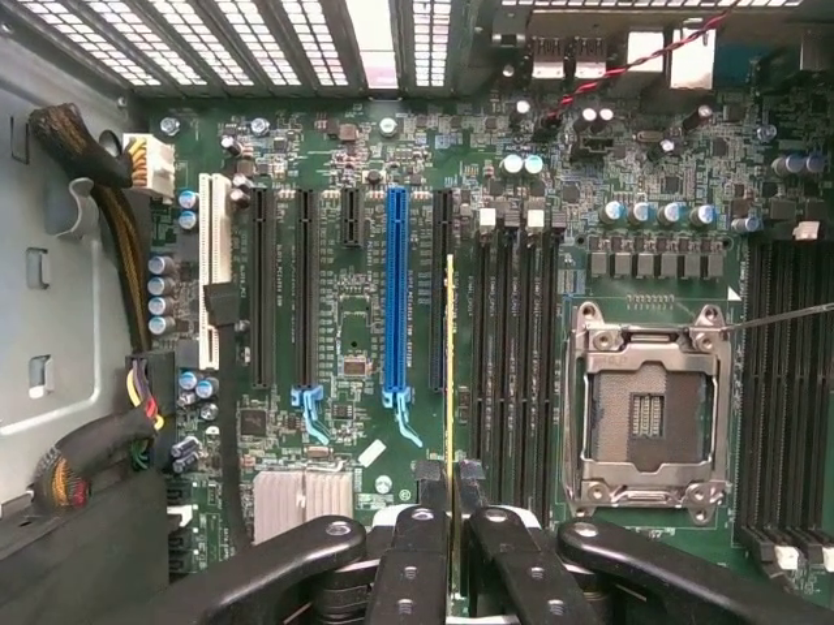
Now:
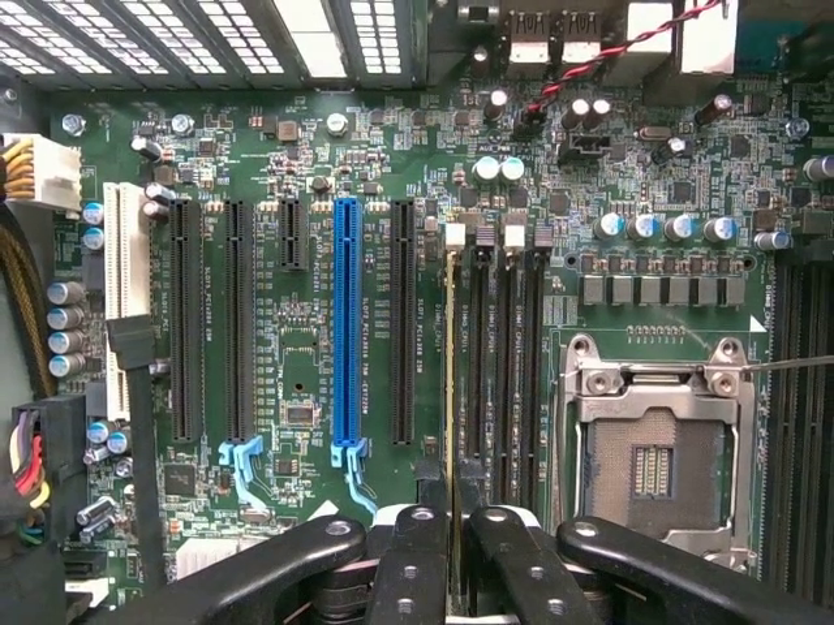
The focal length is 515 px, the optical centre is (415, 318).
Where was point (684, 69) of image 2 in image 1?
[673, 85]
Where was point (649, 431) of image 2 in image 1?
[644, 382]
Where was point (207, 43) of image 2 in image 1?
[292, 59]
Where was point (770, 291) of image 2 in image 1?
[744, 266]
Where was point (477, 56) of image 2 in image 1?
[505, 72]
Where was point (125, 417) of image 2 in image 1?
[214, 366]
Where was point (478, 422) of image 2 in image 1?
[503, 374]
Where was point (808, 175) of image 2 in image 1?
[775, 171]
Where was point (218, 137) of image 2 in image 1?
[289, 137]
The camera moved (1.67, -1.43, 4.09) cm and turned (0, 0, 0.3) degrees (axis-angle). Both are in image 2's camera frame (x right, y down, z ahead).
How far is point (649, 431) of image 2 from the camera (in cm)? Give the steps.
In image 1: (644, 382)
Lens distortion: small
Corrected for the turn = (644, 382) rotated by (0, 0, -0.3) degrees = (644, 381)
Disparity in y = 381 − 431 = -50 px
Pixels from centre = 381 − 318 = 63 px
Depth = (focal length × move down − pixels from centre × move ahead) / disparity = (515 × (-1.43) − 63 × 4.09) / (-50) = (-736.45 − 257.67) / (-50) = -994.12 / (-50) = 19.9 cm
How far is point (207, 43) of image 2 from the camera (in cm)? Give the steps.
In image 1: (292, 59)
Lens distortion: small
Corrected for the turn = (292, 59) rotated by (0, 0, -0.3) degrees = (291, 60)
Disparity in x = 291 − 207 = 84 px
Pixels from centre = 291 − 415 = -124 px
Depth = (focal length × move right − pixels from centre × move ahead) / disparity = (515 × 1.67 − (-124) × 4.09) / 84 = (860.05 − (-507.16)) / 84 = 1367.21 / 84 = 16.3 cm
